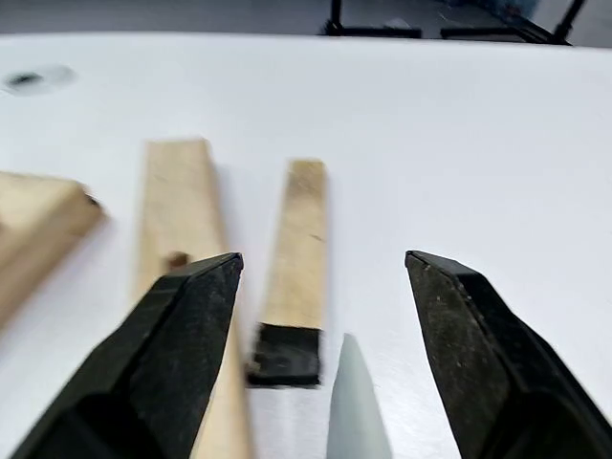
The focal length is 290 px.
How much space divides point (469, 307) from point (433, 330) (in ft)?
0.065

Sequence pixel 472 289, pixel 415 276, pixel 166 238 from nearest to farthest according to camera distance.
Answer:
pixel 472 289, pixel 415 276, pixel 166 238

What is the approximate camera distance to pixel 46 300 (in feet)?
0.439

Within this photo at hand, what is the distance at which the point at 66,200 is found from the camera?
0.472 feet

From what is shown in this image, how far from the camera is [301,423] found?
0.107 meters

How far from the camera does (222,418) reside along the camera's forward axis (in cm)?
9.8

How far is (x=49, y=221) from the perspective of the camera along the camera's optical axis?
13.7 centimetres

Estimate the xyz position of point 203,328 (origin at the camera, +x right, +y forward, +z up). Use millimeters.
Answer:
(-29, 74, -22)

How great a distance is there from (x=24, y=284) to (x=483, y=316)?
184 millimetres

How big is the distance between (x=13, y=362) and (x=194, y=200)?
9.9 cm

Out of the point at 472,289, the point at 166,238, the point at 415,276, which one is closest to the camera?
the point at 472,289

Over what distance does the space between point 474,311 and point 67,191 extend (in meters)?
0.182

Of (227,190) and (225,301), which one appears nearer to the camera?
(225,301)

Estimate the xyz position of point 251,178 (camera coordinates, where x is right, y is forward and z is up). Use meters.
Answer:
(-0.043, 0.194, 0.044)

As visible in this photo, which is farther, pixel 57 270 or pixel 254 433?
pixel 57 270

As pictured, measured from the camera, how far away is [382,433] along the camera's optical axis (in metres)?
0.106

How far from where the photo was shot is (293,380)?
0.365 feet

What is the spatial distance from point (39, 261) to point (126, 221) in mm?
43

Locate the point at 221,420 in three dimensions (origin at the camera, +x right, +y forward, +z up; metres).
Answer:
(-0.032, 0.098, -0.059)

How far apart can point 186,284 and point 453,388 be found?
0.222 ft

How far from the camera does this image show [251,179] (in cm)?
19.3

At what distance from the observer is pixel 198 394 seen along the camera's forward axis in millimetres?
70
